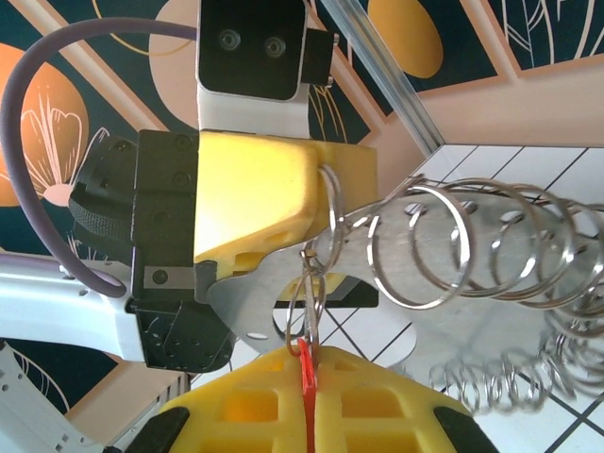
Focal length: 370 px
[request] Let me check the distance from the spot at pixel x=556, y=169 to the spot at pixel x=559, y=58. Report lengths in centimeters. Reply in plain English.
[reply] Best guess: 13.8 centimeters.
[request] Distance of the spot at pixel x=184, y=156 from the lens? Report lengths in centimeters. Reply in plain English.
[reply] About 14.8 centimeters from the camera.
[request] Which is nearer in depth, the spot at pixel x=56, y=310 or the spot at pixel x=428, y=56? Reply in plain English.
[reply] Going with the spot at pixel x=56, y=310.
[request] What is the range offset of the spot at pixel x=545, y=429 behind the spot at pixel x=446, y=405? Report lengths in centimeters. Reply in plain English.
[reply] Roughly 22.6 centimeters farther from the camera.
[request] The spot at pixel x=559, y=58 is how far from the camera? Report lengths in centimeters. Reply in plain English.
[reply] Its depth is about 45.5 centimeters.
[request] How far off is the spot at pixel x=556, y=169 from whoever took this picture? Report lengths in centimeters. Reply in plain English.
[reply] Depth: 49.4 centimeters.
